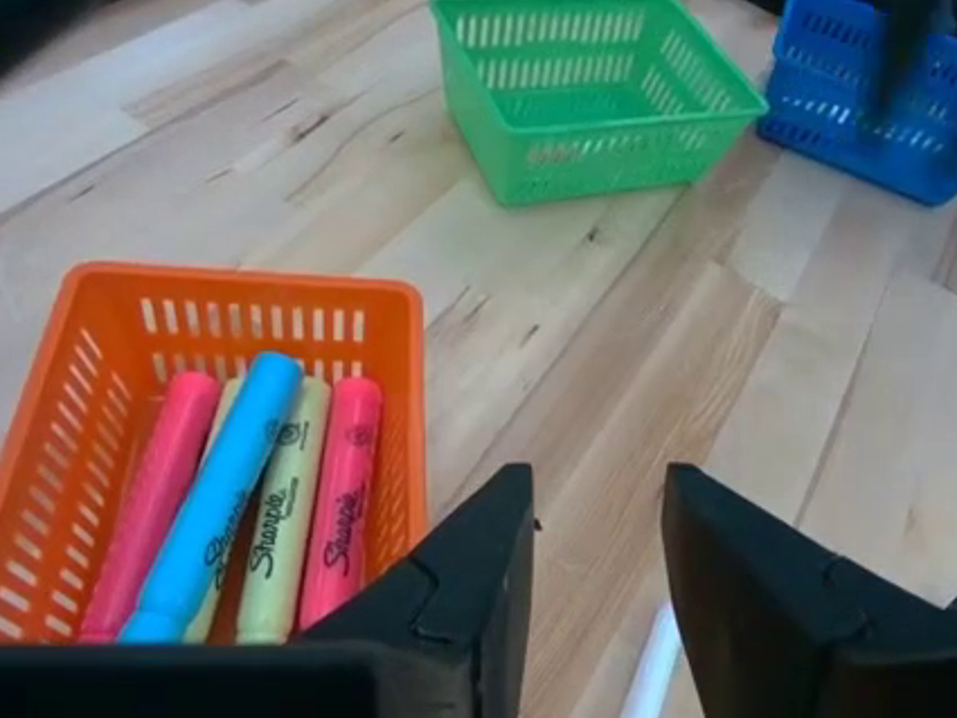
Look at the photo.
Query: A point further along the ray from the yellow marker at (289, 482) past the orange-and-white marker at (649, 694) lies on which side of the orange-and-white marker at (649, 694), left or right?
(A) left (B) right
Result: B
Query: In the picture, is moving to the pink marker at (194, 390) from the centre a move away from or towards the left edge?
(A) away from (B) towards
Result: B
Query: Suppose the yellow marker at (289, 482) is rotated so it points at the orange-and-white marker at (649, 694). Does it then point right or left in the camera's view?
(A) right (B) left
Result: A
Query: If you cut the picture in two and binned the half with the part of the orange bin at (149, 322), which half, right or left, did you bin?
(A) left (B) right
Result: A
